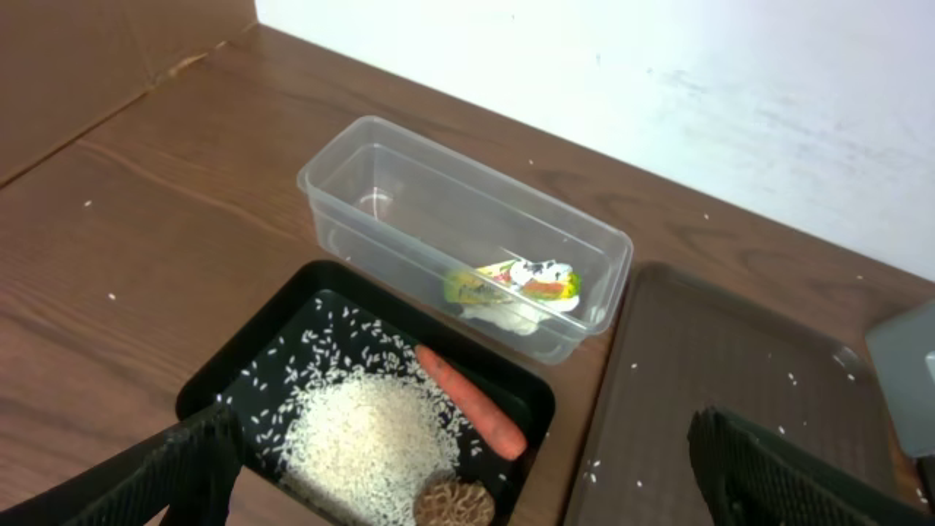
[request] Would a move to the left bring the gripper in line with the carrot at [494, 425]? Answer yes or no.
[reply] No.
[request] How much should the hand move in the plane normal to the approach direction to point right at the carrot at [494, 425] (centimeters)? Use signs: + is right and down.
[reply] (2.0, 23.4)
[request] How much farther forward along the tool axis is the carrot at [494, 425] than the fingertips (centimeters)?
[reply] 23.5
